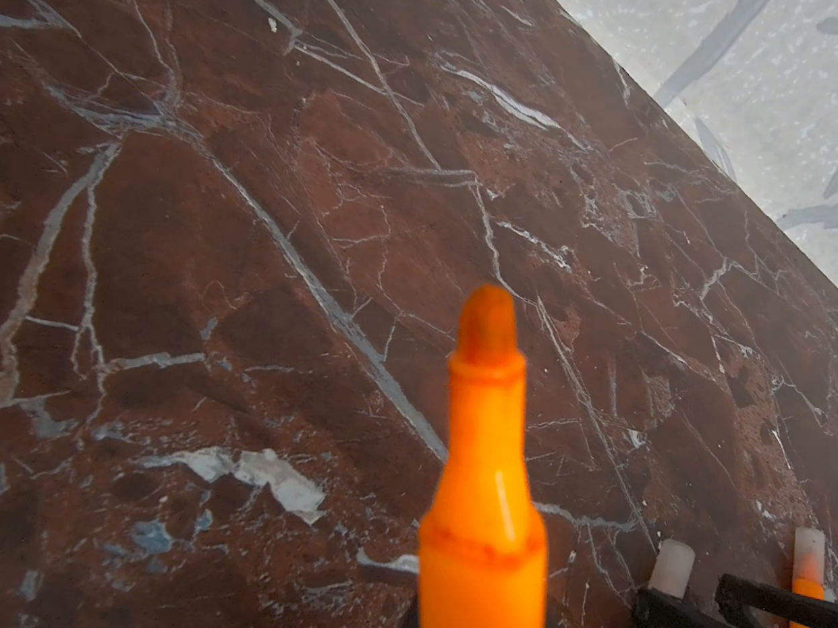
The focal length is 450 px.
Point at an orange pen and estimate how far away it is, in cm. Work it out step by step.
Location: (482, 538)
Endpoints: (424, 517), (540, 519)
Span in pixels = √((540 − 424)² + (519 − 517)²) = 116 px
True span ≈ 1.3 cm
Depth = focal length × true span ÷ span in pixels = 450 × 1.3 ÷ 116 = 5.0 cm
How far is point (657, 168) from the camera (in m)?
0.406
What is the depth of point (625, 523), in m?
0.227
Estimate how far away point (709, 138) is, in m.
0.508
